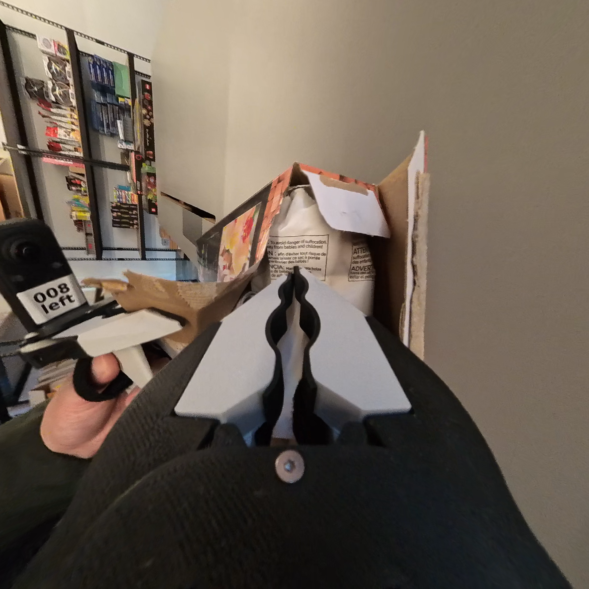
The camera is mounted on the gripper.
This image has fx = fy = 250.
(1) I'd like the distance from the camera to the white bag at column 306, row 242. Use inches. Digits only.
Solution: 5.3
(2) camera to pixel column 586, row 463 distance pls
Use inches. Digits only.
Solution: 3.9
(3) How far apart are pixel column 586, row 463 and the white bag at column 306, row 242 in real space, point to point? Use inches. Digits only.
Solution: 6.0
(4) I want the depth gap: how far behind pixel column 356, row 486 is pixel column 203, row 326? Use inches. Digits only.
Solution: 3.9
